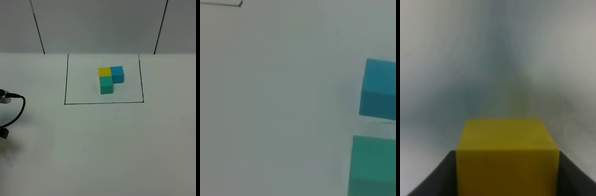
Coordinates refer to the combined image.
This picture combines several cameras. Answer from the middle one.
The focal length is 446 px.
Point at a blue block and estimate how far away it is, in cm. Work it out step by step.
Location: (384, 88)
Edge pixels: (381, 117), (388, 62)
Size in pixels = sqrt((388 - 381)**2 + (117 - 62)**2) = 55 px
True size ~ 5.4 cm
Distance from the camera = focal length * true size / size in pixels = 446 * 5.4 / 55 = 43.8 cm
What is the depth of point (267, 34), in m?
0.512
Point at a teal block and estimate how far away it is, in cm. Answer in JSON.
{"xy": [375, 167], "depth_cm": 36.1}
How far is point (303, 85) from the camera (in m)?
0.464
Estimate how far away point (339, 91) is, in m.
0.459
